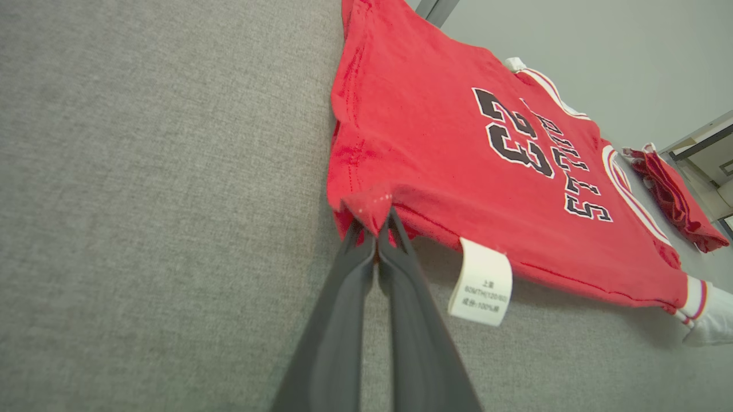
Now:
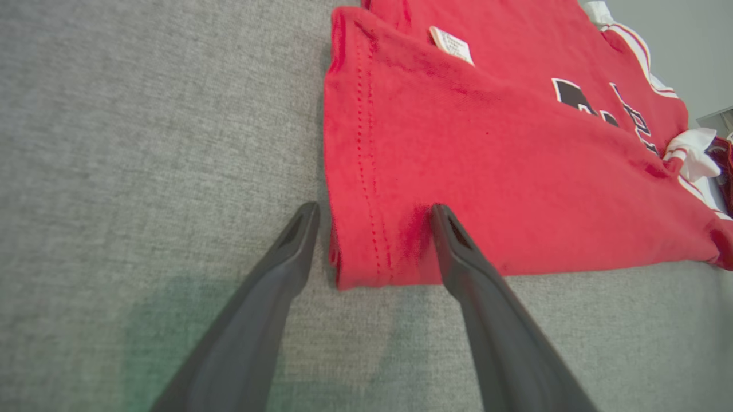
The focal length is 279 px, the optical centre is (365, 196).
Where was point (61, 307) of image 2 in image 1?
[188, 133]
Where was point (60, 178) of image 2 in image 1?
[193, 82]
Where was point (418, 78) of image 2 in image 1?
[377, 72]
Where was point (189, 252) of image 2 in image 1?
[254, 124]
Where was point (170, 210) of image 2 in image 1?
[245, 105]
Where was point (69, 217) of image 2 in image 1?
[196, 98]
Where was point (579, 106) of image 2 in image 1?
[491, 106]
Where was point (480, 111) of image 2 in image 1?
[417, 94]
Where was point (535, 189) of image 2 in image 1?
[459, 139]
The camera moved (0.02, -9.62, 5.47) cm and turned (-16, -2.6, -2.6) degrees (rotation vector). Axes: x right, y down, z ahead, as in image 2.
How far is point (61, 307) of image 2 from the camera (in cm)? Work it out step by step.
Match in image 1: (188, 133)
Lens distortion: too large to triangulate
Depth by eye ≈ 6.5 cm
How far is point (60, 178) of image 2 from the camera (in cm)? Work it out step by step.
Match in image 1: (193, 82)
Lens distortion: too large to triangulate
Depth by eye ≈ 6.9 cm
